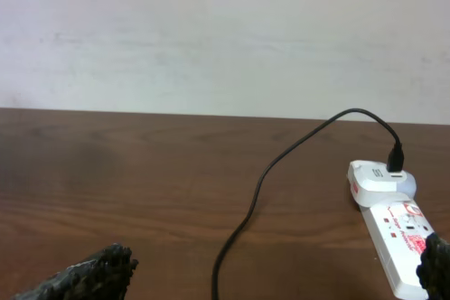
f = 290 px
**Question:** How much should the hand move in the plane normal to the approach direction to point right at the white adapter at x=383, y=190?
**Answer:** 5.1 inches to the right and 3.7 inches down

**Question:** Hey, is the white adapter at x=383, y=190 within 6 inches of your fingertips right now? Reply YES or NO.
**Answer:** NO

